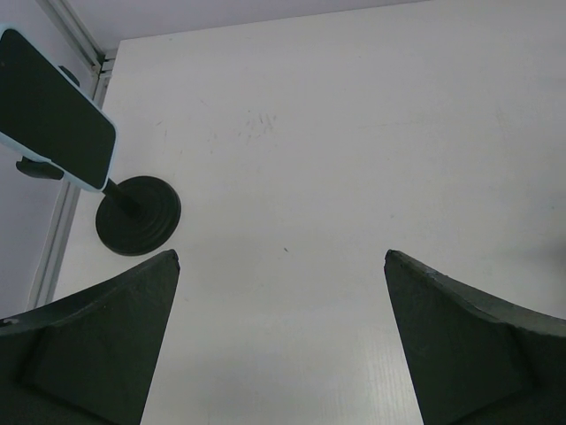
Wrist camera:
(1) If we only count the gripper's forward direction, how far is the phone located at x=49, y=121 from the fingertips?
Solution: 5.7 in
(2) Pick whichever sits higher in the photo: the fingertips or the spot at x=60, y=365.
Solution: the fingertips
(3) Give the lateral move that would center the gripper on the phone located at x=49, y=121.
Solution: left by 7.1 in
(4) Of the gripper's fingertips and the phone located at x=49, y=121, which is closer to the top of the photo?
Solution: the phone located at x=49, y=121
